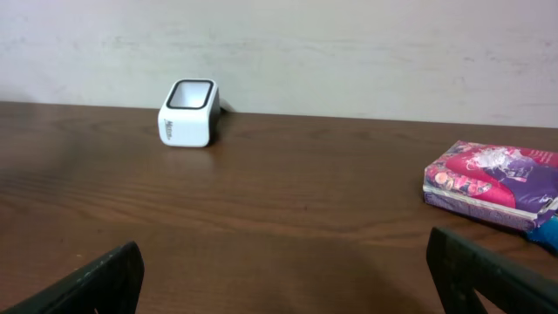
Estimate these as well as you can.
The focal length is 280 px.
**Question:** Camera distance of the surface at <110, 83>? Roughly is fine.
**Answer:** Looks like 63 cm.

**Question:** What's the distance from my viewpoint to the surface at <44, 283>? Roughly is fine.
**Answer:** Somewhere near 27 cm.

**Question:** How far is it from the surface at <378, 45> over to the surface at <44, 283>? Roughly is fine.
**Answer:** My estimate is 59 cm.

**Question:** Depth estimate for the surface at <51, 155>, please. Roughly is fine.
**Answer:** It's roughly 47 cm from the lens.

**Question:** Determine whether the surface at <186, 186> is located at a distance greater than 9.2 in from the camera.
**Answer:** yes

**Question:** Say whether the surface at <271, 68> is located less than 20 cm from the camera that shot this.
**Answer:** no

